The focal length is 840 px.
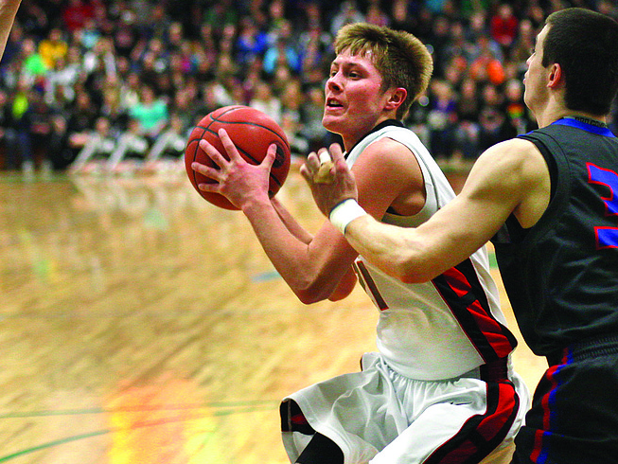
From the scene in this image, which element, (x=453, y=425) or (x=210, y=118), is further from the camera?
(x=210, y=118)

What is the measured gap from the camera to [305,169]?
84.7 inches

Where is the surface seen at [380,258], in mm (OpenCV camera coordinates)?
(173, 65, 2011)

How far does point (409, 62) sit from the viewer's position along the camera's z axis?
8.93 ft

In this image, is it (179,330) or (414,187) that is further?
(179,330)

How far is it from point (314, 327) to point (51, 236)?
4.92 metres

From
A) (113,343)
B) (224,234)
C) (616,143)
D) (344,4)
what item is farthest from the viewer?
(344,4)

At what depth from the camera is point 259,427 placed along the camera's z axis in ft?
12.8

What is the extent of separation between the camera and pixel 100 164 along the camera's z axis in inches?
678

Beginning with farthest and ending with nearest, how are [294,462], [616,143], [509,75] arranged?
[509,75] → [294,462] → [616,143]

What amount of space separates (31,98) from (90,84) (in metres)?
1.22

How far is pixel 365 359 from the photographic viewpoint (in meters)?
2.74

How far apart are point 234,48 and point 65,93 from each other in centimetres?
369

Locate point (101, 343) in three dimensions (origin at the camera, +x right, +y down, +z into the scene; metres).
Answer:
(-1.34, 0.72, 5.44)

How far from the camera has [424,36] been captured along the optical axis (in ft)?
55.7

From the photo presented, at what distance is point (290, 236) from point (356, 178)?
249 mm

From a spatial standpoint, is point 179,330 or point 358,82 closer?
point 358,82

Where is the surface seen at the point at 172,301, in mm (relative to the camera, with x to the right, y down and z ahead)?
(-1046, 535, 6455)

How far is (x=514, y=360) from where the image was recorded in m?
4.52

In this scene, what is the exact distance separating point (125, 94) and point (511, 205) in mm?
16373

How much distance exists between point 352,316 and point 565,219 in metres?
3.96

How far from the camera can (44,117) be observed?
17.4m

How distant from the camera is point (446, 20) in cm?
1734
